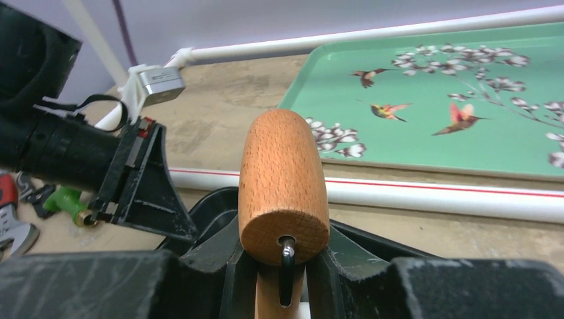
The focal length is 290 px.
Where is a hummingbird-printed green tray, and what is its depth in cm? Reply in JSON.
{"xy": [506, 143], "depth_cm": 29.8}
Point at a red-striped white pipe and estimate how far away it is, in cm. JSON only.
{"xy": [432, 196], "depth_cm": 25.1}
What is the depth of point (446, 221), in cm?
25.7
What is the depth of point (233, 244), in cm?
9.4
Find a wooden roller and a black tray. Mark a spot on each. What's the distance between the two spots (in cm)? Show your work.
Wooden roller: pixel (282, 179), depth ≈ 8.9 cm
Black tray: pixel (215, 203), depth ≈ 31.9 cm
Offset across the image ≈ 8.8 cm
Depth offset = 31.9 − 8.9 = 23.0 cm
Distance = √(offset across the image² + depth offset²) = √(8.8² + 23.0²) = 24.6 cm
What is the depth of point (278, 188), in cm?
8.6
